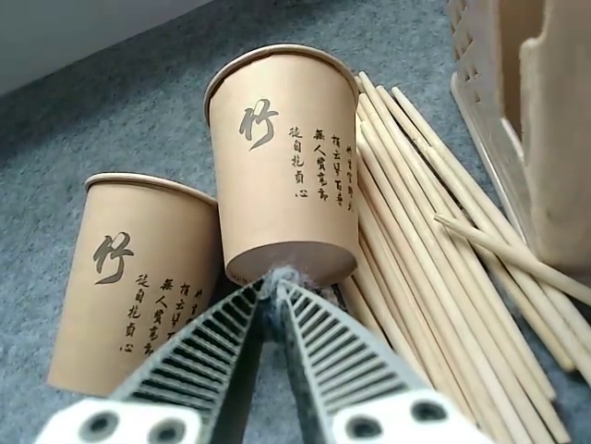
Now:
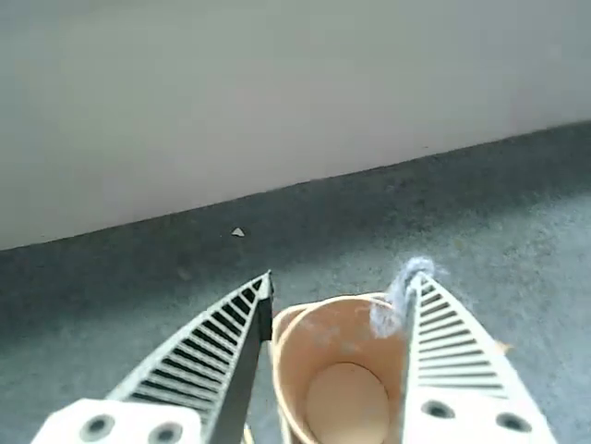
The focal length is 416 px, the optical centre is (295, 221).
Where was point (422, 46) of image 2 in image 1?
out of view
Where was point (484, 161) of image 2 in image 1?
out of view
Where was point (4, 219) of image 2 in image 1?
out of view
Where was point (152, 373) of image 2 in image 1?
on the gripper
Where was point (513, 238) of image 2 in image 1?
out of view
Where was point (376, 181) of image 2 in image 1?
out of view
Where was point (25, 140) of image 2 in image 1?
out of view
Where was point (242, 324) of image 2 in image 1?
on the gripper
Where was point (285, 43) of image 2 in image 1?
out of view
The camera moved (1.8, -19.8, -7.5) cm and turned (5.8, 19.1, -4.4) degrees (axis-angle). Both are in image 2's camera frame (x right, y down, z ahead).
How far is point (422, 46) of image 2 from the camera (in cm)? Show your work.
Same point in image 1: out of view, so can't triangulate
Depth ≈ 37.5 cm
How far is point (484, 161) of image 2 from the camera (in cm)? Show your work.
Same point in image 1: out of view, so can't triangulate
Depth ≈ 49.3 cm
